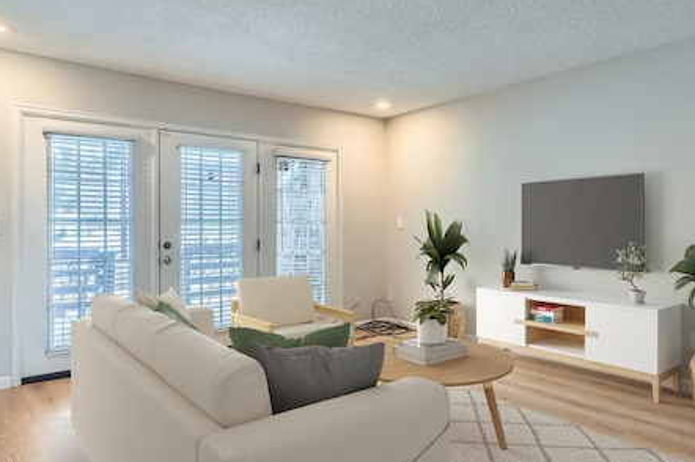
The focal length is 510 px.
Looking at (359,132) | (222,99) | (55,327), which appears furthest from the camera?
(359,132)

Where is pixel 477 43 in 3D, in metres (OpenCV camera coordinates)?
(0.95, -1.37, 3.69)

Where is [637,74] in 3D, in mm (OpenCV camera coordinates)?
(2250, -1213, 3870)

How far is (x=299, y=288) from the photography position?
426cm

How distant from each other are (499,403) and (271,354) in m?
2.36

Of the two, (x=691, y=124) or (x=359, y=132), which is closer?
(x=691, y=124)

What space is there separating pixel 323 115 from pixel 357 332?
241 centimetres

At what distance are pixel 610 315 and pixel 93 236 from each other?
13.3 feet

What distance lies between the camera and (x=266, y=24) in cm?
341

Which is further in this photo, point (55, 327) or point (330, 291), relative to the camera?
point (330, 291)

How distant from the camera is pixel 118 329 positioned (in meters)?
2.27

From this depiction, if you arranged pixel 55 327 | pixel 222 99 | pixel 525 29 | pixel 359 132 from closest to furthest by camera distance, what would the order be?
1. pixel 525 29
2. pixel 55 327
3. pixel 222 99
4. pixel 359 132

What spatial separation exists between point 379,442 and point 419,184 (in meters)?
4.53

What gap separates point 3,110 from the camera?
12.9 feet

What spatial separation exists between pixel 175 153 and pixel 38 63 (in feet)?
3.94

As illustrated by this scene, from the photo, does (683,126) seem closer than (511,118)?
Yes

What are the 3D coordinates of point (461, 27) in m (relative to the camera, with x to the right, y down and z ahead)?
(0.77, -1.37, 3.41)

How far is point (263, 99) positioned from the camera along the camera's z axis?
528 cm

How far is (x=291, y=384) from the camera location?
5.02 feet

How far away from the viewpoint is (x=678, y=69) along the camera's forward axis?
363 cm

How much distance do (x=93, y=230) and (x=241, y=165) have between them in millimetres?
1461

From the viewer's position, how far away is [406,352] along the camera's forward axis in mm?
2891

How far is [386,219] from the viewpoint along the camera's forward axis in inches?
245
